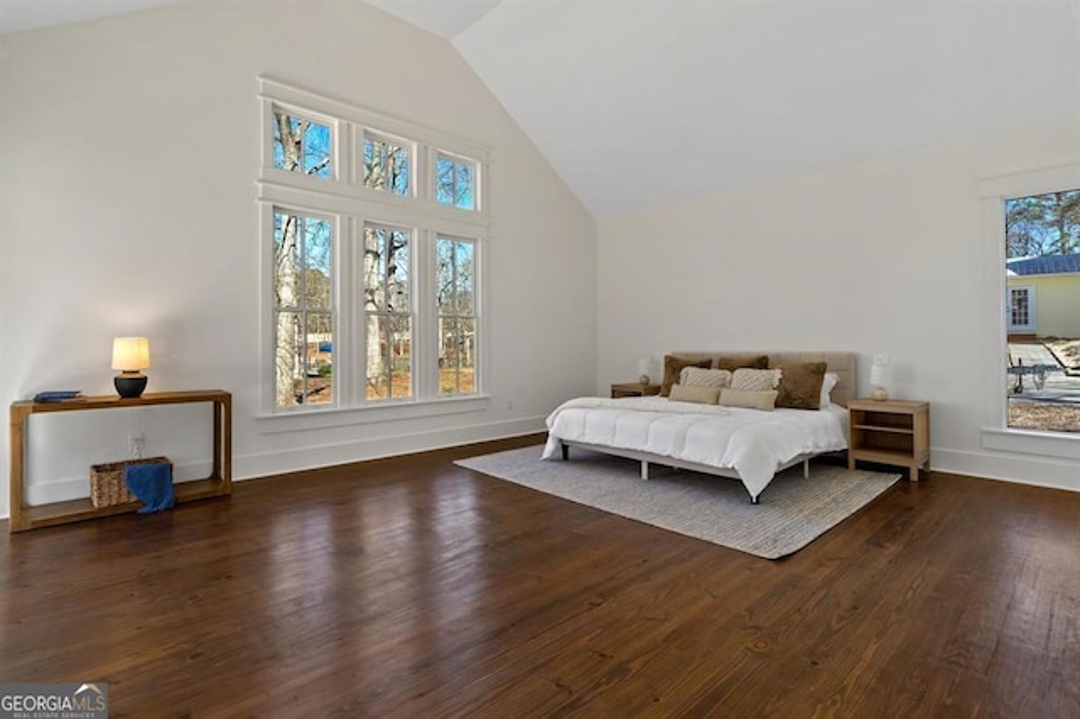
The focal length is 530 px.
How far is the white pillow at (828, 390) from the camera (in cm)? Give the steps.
Edges: (832, 372), (824, 408)
Real size ≈ 35.9 cm
Size in pixels = √((832 - 824)² + (408 - 372)²) = 37 px
Depth = focal length · real size / size in pixels = 530 · 35.9 / 37 = 514.2 cm
